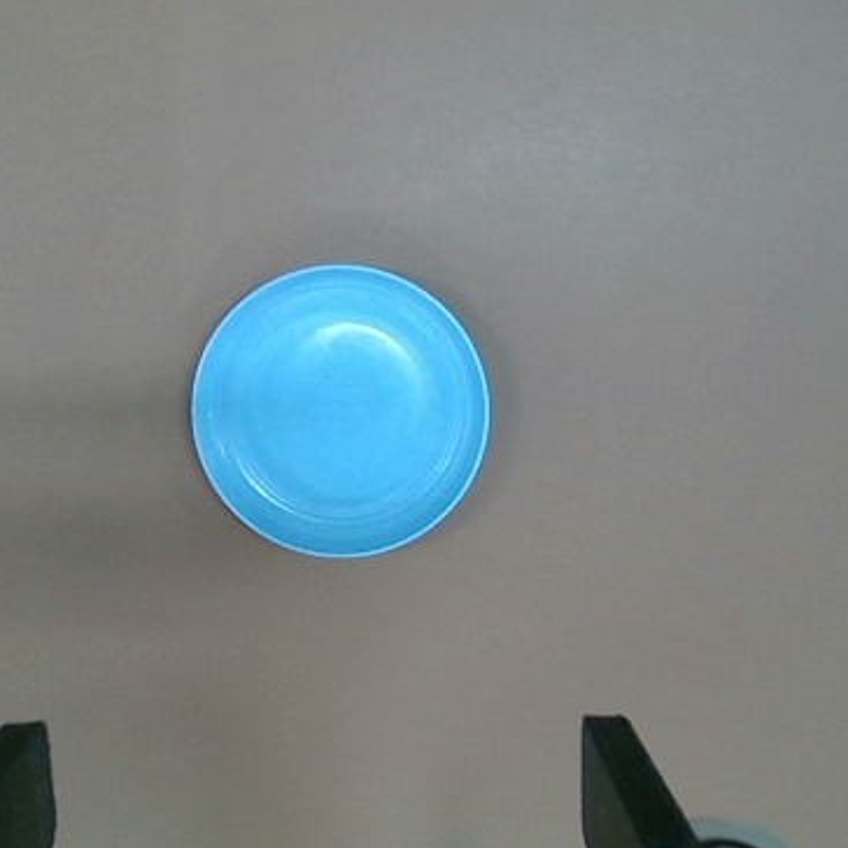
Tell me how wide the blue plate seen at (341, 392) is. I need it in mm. 196
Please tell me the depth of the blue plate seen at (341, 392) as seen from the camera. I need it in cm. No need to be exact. 62
